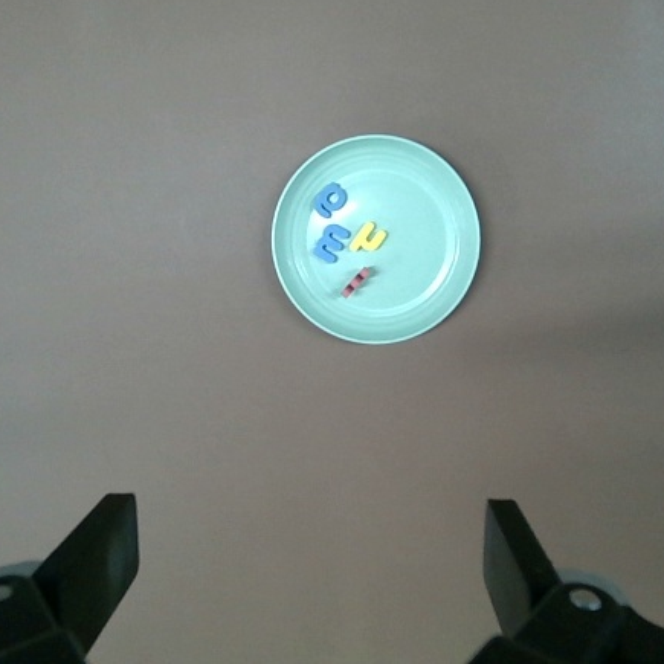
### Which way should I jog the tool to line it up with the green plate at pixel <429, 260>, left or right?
right

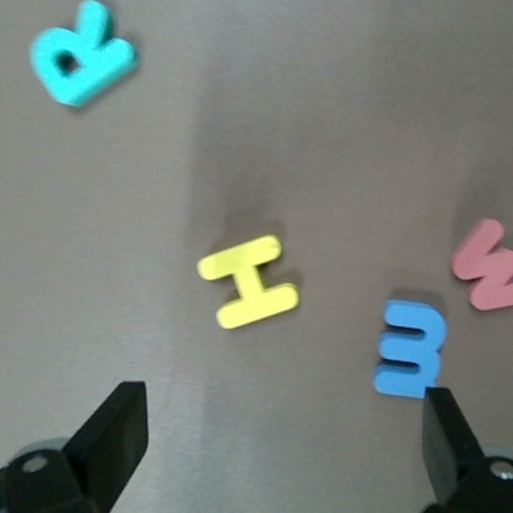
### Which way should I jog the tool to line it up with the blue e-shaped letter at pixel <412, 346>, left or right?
right

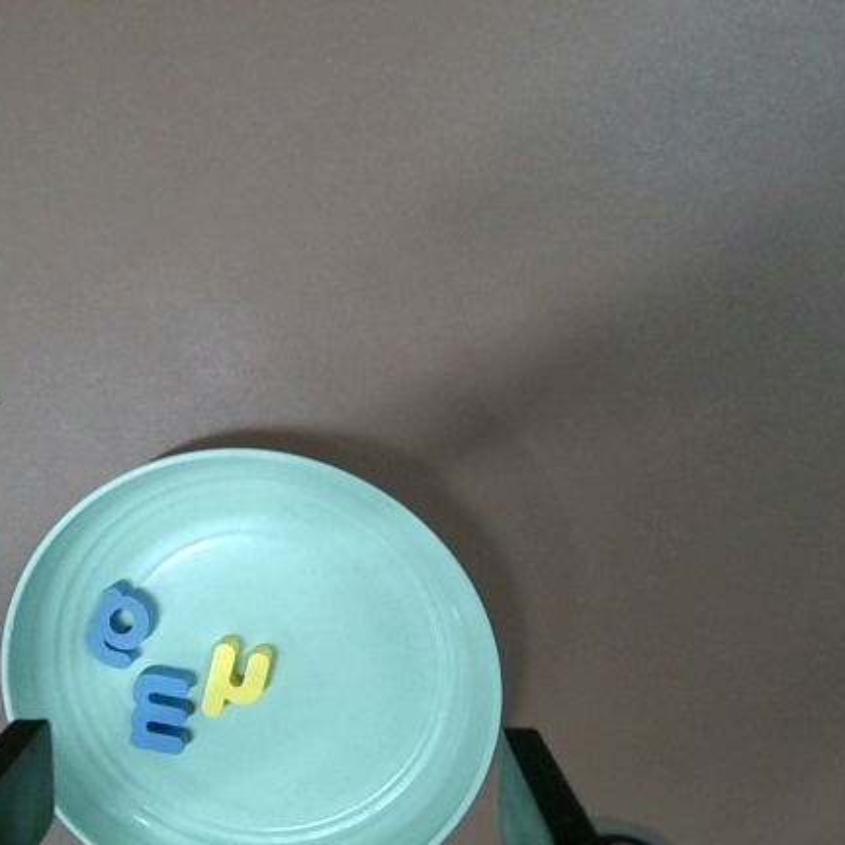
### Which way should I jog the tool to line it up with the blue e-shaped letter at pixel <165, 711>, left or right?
left

